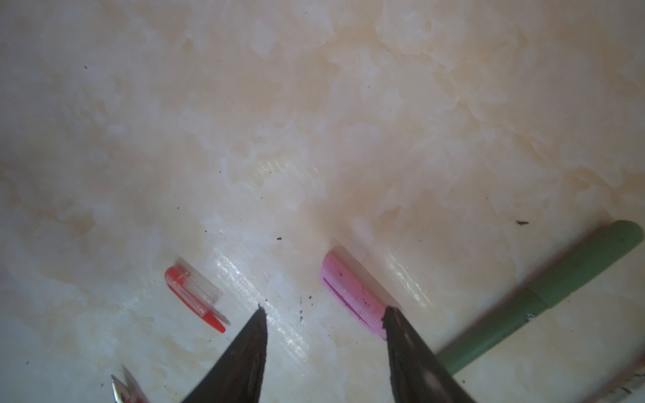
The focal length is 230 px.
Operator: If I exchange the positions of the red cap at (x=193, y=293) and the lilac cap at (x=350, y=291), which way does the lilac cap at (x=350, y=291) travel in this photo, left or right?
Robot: Left
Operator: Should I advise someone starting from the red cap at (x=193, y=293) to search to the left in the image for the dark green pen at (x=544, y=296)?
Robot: No
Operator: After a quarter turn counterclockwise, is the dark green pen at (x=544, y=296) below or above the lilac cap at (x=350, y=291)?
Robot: Above
